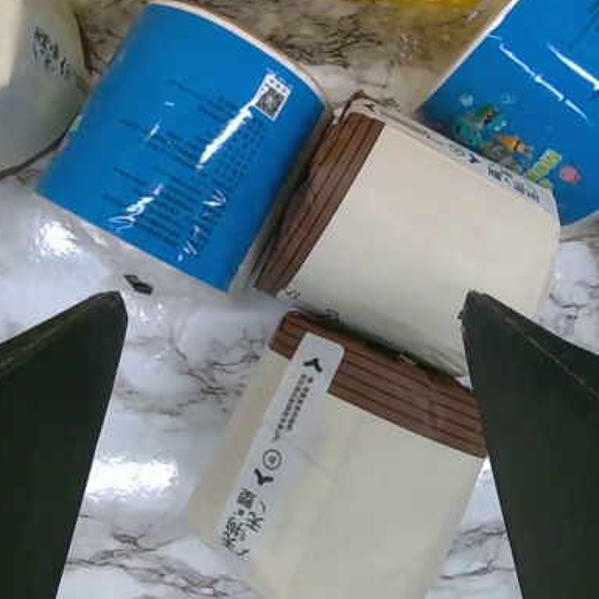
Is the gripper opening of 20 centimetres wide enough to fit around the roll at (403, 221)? Yes
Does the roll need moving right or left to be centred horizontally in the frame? left
